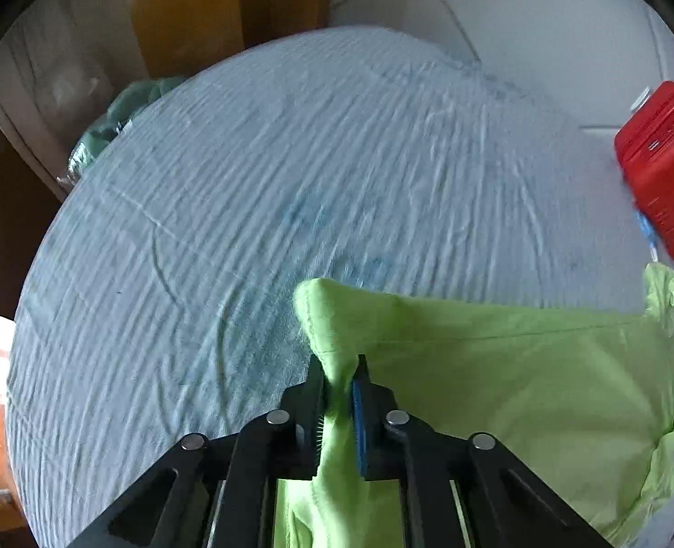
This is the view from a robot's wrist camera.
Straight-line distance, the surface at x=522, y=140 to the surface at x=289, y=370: 0.287 metres.
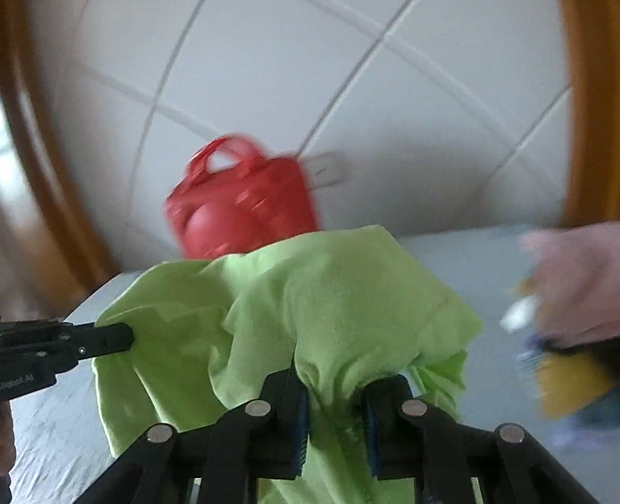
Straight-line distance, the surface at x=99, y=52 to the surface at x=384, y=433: 1.073 metres.
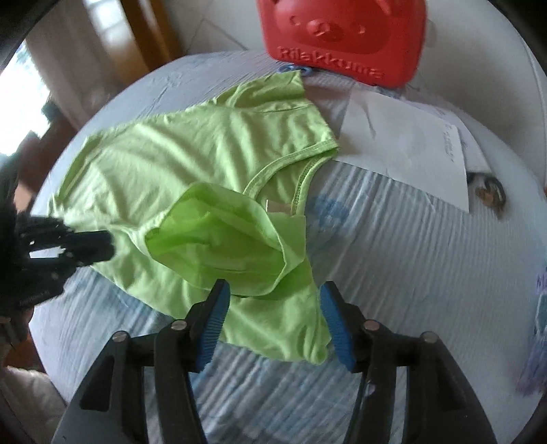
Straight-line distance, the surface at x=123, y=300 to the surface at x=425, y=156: 0.431 metres.
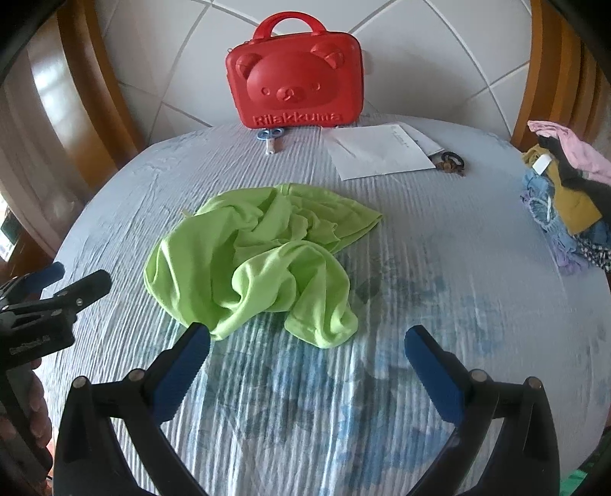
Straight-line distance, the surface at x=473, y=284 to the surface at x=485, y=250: 0.069 metres.
